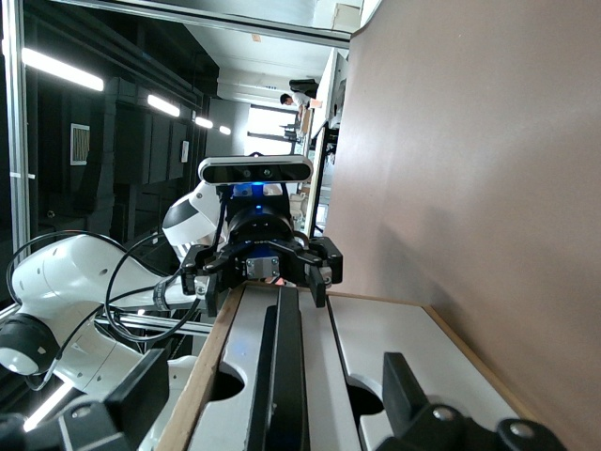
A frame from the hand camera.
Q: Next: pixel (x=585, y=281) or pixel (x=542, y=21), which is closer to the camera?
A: pixel (x=585, y=281)
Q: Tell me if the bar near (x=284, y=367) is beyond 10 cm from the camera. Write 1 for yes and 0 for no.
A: 1
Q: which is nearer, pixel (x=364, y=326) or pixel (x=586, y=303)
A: pixel (x=586, y=303)
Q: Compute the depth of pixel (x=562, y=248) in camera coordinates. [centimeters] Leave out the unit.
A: 21.3
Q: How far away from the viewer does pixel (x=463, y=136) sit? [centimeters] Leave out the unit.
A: 36.1
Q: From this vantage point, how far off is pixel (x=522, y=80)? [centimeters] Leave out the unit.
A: 27.4
